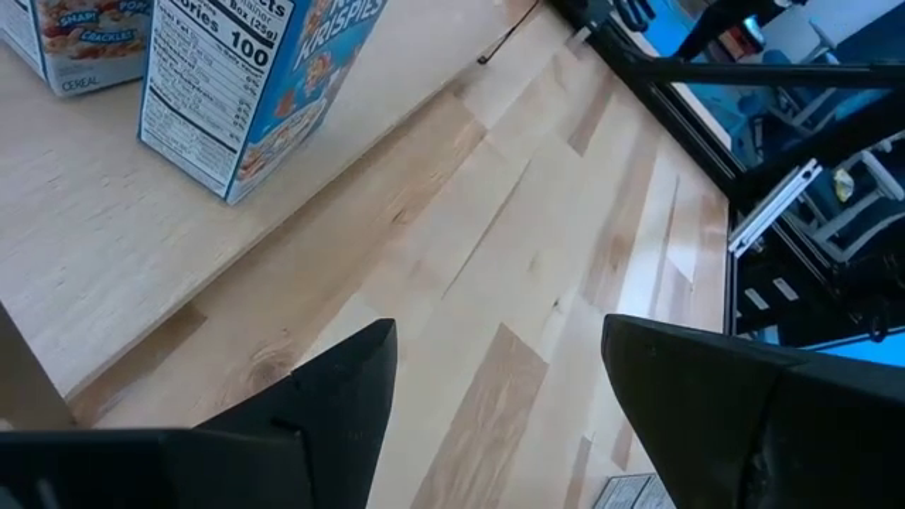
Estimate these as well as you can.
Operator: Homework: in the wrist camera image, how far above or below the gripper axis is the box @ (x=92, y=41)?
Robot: Up by 7 centimetres
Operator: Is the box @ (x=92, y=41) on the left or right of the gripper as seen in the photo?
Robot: Left
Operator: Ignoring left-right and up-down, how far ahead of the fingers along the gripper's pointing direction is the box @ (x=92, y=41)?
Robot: About 6 centimetres
